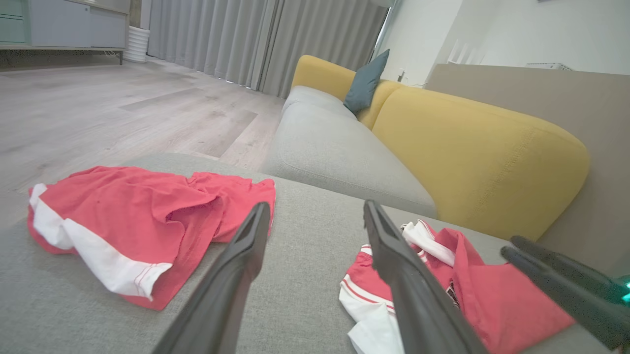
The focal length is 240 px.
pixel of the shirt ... 492,300
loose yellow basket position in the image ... loose yellow basket not visible
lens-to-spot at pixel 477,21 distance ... 159 cm
